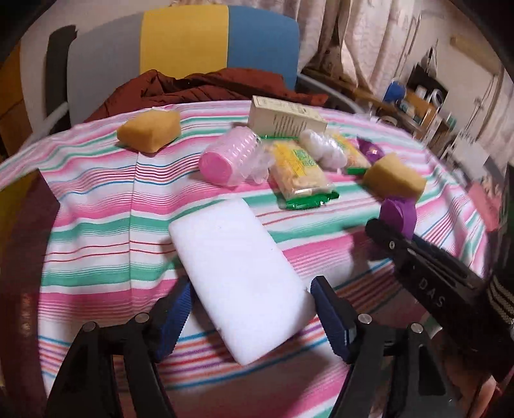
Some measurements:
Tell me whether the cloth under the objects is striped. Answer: Yes, it's striped.
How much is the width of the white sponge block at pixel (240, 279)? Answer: Maybe 5.4 cm.
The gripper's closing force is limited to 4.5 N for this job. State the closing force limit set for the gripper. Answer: The gripper's closing force limit is 4.5 N.
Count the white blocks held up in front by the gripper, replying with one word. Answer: One
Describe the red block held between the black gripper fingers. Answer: The held block is white, not red.
